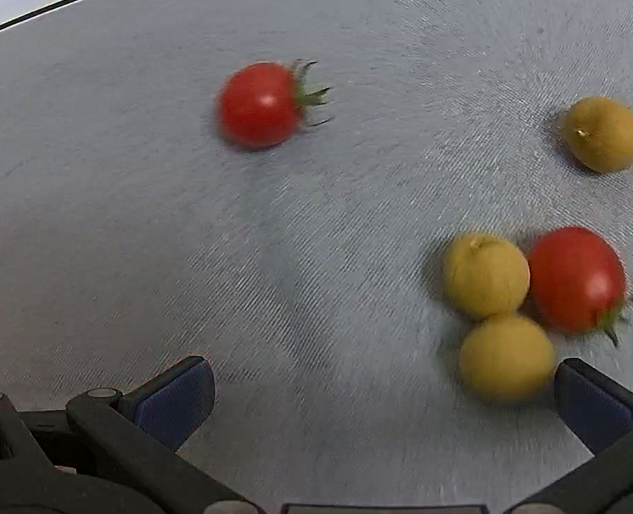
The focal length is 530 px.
How far does point (591, 279) lie from the point of view of this shot?
5 inches.

What's the z-distance of the red tomato at (578, 280) from the camera?
5 inches.

I need the actual distance from the red tomato at (578, 280) to the grey cloth at (50, 259), not the on-screen one.
7 inches.

Tell me the distance from the camera to the grey cloth at (50, 259).
7 inches.

What's the depth to the lone yellow fruit at (604, 134)?
6 inches.

Give me the depth of point (365, 117).
7 inches.

I'd like to know the distance between point (243, 382) and the lone yellow fruit at (604, 134).
6 inches.

Give me the range from the camera to point (392, 92).
7 inches.

